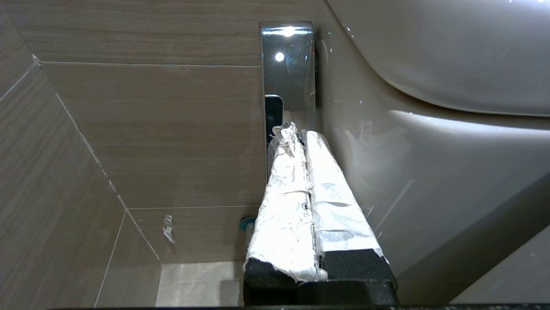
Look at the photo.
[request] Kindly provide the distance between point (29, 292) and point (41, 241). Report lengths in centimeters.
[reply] Best guess: 6.1 cm.
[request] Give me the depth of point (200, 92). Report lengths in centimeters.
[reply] Looks like 37.1 cm.
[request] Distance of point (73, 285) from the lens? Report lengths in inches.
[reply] About 17.0 in.
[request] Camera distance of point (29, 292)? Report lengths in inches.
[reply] About 13.5 in.
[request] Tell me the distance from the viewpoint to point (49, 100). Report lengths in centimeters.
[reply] Point (49, 100) sits about 33.9 cm away.
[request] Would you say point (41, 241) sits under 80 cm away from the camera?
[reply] Yes.
